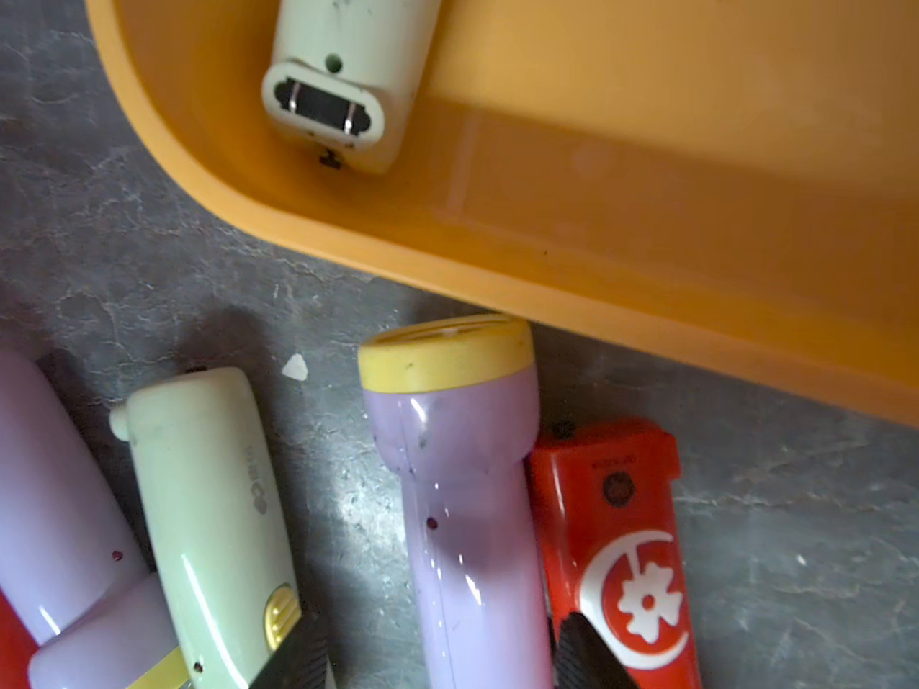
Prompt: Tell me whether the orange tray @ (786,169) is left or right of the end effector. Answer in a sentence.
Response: To reach the orange tray @ (786,169), the hand has to go right.

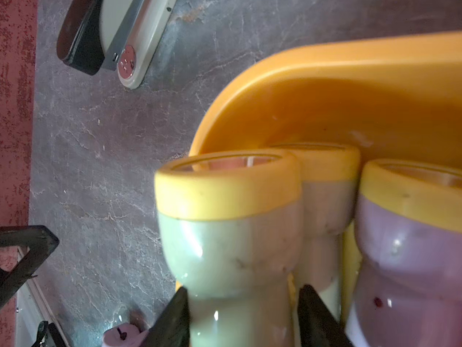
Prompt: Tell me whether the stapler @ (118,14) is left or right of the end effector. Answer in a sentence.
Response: To reach the stapler @ (118,14), the hand has to go left.

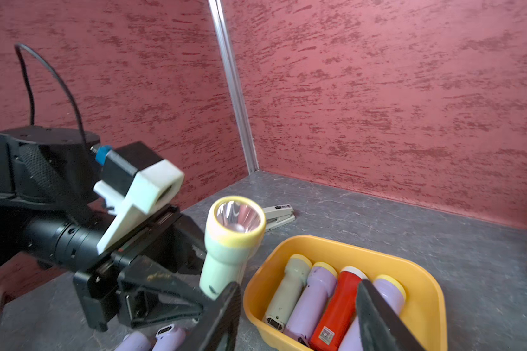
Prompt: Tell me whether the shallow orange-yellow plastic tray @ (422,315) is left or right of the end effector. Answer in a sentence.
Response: To reach the shallow orange-yellow plastic tray @ (422,315), the hand has to go right.

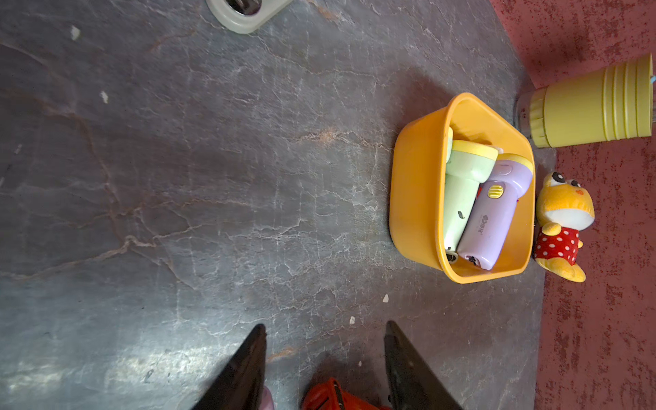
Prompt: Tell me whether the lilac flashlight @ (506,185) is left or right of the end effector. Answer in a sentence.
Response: To reach the lilac flashlight @ (506,185), the hand has to go right.

